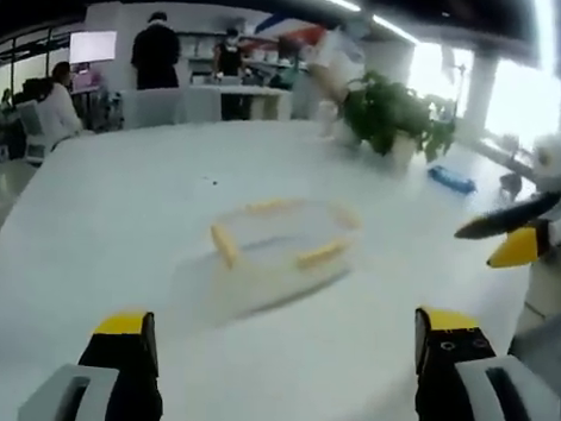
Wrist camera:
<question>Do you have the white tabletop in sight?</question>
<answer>yes</answer>
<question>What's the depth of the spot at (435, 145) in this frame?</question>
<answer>28.4 in</answer>
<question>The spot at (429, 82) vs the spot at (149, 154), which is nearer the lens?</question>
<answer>the spot at (149, 154)</answer>
